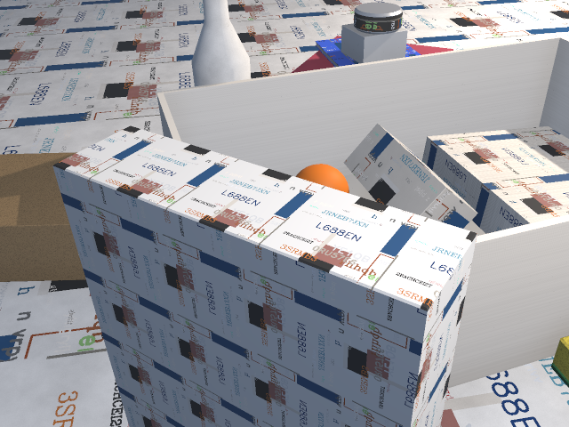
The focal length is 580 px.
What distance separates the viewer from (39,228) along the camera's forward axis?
641mm

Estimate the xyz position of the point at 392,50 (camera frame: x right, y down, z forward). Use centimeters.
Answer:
(19.3, -29.1, 102.4)

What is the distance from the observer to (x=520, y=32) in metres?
1.420

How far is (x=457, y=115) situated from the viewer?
86.4 cm

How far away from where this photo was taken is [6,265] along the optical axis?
67.1cm

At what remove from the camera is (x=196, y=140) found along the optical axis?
0.757 meters

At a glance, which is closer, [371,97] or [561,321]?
[561,321]

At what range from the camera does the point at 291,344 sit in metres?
0.255

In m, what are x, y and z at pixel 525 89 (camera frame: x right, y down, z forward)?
(0.371, -0.191, 0.878)

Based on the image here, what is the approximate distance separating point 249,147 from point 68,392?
0.385 m

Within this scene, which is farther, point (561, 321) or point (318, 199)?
point (561, 321)

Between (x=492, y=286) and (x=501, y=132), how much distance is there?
41.6 centimetres

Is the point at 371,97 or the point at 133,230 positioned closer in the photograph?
the point at 133,230

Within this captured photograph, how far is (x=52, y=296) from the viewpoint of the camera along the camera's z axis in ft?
2.170

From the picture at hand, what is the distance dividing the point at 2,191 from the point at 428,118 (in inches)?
23.02

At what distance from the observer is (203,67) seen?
729 mm

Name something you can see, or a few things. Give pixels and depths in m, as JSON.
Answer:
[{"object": "can", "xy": [378, 18], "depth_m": 0.980}, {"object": "box", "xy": [405, 180], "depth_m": 0.692}]

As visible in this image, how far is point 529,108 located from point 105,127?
28.21 inches
